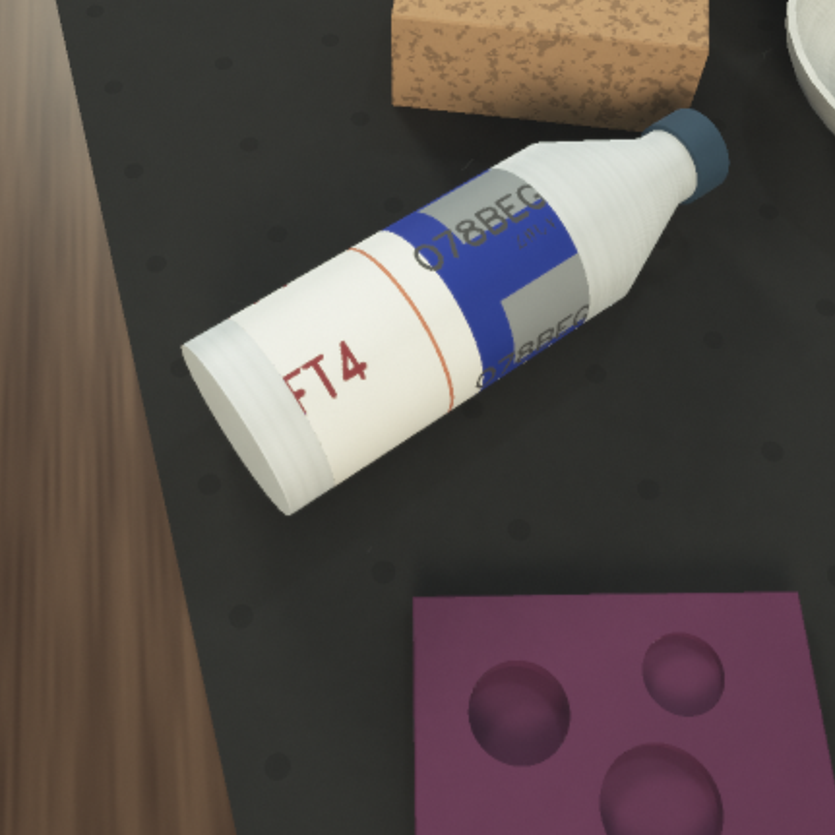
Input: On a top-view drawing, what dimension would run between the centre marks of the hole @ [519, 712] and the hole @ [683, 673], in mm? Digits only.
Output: 48
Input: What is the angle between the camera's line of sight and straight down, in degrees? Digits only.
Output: 26
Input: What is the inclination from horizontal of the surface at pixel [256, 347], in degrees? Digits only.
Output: 8
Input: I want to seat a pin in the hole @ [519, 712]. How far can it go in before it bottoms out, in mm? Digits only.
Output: 8
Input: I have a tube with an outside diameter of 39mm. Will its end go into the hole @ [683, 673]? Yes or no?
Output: No.
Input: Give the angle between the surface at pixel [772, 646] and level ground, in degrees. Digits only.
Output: 0
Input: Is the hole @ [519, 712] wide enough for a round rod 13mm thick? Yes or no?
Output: Yes.
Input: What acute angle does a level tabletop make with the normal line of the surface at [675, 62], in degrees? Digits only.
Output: 0
